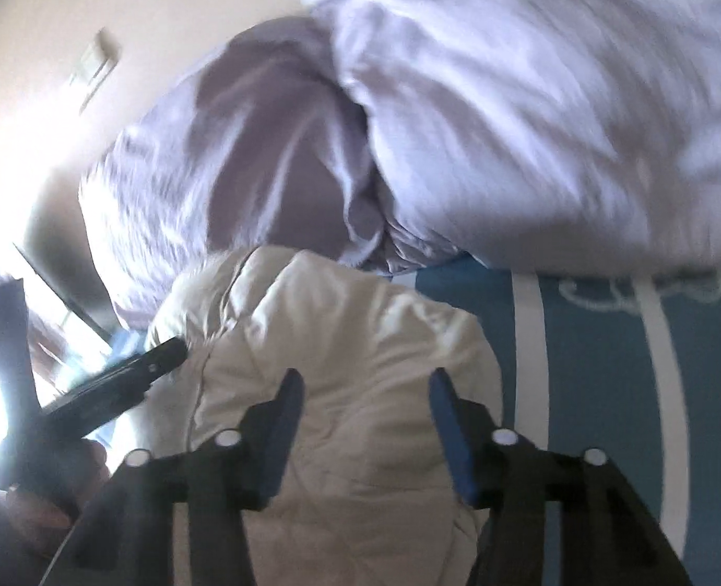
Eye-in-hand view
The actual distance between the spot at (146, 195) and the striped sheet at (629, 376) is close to 58.2 cm.
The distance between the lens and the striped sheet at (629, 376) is 19.2 cm.
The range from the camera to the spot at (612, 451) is 16.5 cm.
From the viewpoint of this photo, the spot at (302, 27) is 25.0 cm away.
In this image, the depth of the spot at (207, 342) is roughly 20.8 cm.
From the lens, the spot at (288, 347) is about 18.0 cm away.
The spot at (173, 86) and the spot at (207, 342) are 41.2 cm apart.
